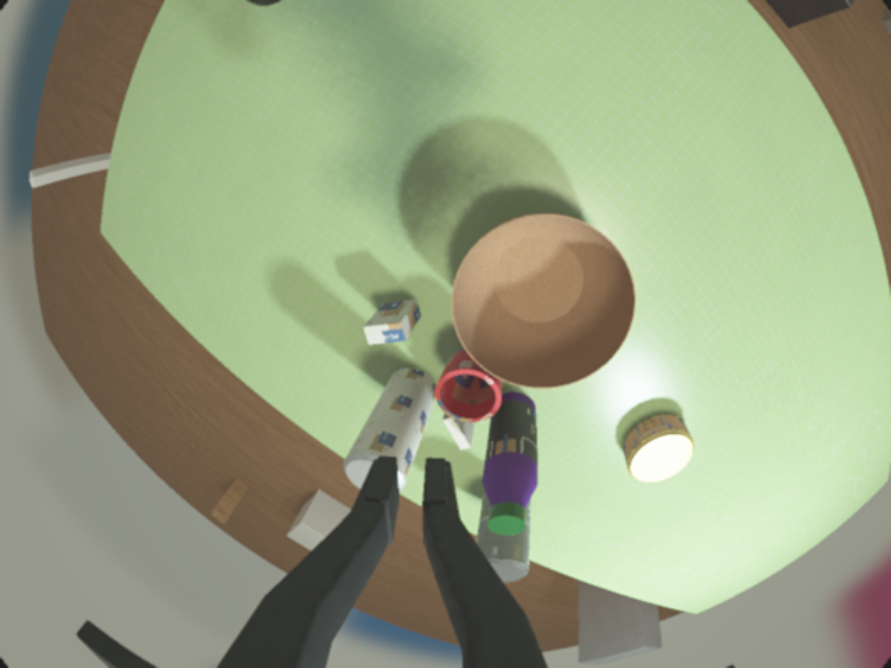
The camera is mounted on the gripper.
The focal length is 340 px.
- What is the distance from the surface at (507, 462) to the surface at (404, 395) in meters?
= 0.113
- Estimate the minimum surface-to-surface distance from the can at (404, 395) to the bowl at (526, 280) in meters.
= 0.082
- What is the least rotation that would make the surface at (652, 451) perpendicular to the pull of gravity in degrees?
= 1
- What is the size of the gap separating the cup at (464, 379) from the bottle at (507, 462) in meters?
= 0.023
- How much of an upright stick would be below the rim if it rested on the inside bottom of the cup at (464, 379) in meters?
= 0.062
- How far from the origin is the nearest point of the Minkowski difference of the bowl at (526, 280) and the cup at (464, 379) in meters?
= 0.006
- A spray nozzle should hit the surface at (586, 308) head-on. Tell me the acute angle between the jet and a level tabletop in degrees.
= 39
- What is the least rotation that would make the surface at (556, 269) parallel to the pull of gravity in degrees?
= 90
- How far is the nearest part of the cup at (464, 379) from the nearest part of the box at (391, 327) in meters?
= 0.041
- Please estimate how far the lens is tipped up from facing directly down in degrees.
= 29
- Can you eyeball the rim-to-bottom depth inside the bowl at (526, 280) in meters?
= 0.067
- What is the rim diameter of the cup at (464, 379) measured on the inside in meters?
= 0.048
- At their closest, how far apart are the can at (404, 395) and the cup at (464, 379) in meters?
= 0.025
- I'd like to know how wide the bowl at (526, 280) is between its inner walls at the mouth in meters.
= 0.132
